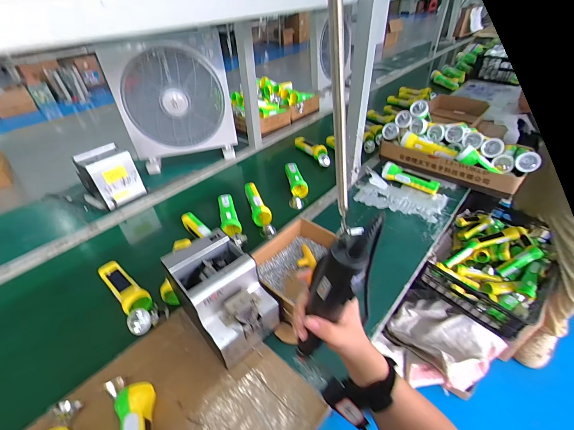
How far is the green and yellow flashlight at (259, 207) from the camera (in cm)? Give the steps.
Edges: (245, 184), (272, 237)
Actual size ≈ 17.5 cm
Size in the image = √((272 − 245)² + (237 − 184)²) = 59 px
Focal length ≈ 280 px
Distance from the camera = focal length × actual size ÷ size in the image = 280 × 17.5 ÷ 59 = 83.1 cm
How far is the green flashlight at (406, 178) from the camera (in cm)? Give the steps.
Edges: (382, 168), (438, 191)
Actual size ≈ 19.1 cm
Size in the image = √((438 − 382)² + (191 − 168)²) = 61 px
Distance from the camera = focal length × actual size ÷ size in the image = 280 × 19.1 ÷ 61 = 87.7 cm
